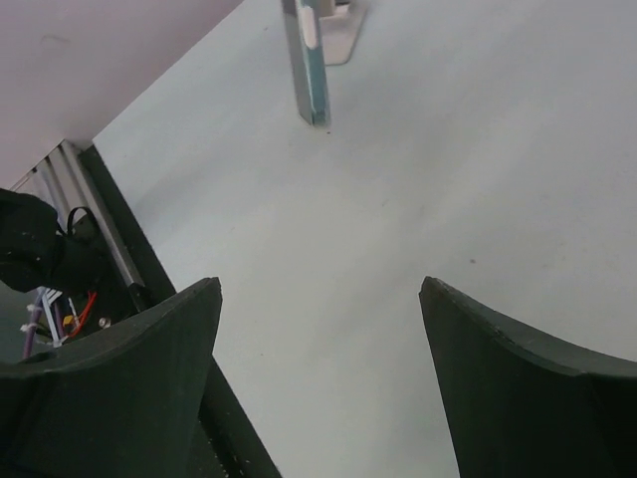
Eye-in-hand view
How far are you from the phone? Measure from the fingertips. In centimetres, please. 13.1
